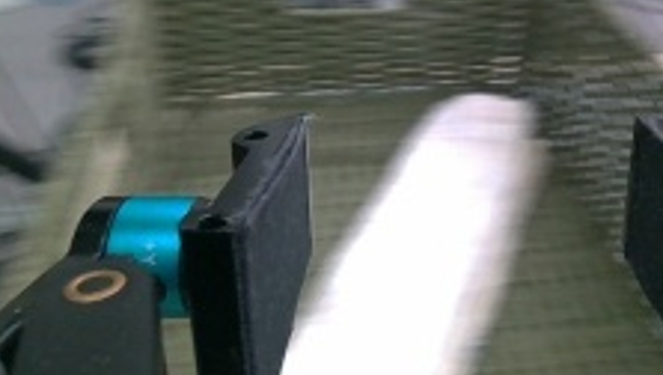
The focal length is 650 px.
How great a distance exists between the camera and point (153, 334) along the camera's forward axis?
0.210ft

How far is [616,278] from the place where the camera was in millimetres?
333

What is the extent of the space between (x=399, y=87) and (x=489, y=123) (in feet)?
0.323

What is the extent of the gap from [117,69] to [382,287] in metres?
0.156

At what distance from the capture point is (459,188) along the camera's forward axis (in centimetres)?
35.1

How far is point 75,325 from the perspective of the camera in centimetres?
6.5

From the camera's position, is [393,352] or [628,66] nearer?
[393,352]

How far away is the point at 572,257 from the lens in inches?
13.54

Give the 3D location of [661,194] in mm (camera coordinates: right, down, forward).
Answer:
(48, 1, 89)

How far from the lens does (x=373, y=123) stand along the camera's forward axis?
443mm

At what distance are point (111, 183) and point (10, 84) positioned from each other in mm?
1694

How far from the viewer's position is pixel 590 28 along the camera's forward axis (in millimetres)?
350

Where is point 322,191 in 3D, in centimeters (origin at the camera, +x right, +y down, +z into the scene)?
(-0.4, 0.2, 38.9)

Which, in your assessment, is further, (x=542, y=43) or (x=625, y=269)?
(x=542, y=43)

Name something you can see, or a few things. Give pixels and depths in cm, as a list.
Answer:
- blurred cloth (417, 269): 30.7 cm

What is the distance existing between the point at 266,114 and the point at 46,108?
1.439 metres

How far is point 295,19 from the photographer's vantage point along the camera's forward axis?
1.402 feet
